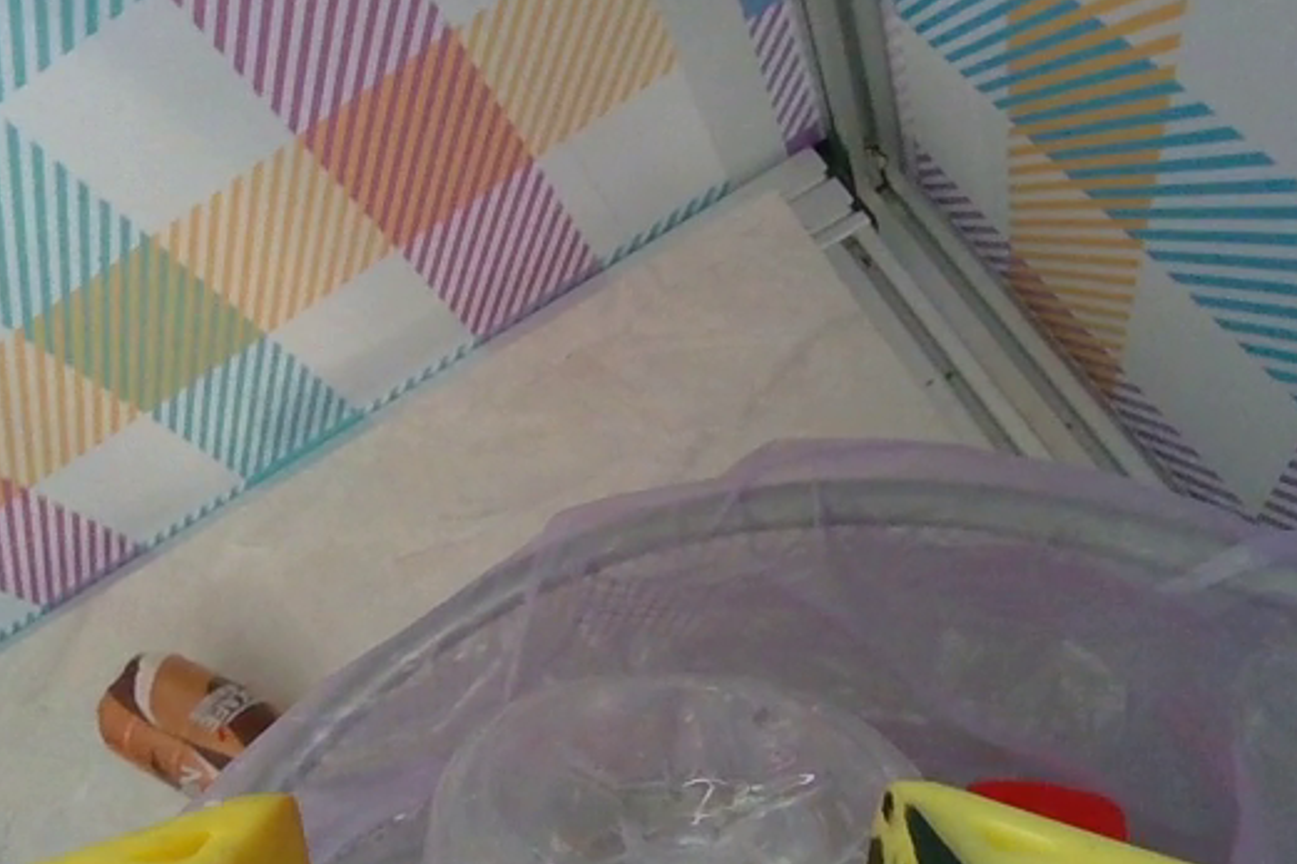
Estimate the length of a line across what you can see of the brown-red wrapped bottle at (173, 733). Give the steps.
Physical size ≈ 5.7 cm
Edges: (150, 772), (212, 670)
Apparent size = √((212 - 150)² + (772 - 670)²) = 119 px
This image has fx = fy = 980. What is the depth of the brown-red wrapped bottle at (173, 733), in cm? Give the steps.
Distance from the camera = focal length × physical size / apparent size = 980 × 5.7 / 119 = 46.9 cm
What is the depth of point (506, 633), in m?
0.19
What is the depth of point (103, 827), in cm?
54.6
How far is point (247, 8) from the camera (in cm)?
40.2
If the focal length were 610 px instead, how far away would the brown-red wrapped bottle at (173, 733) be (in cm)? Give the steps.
Distance from the camera = focal length × physical size / apparent size = 610 × 5.7 / 119 = 29.2 cm
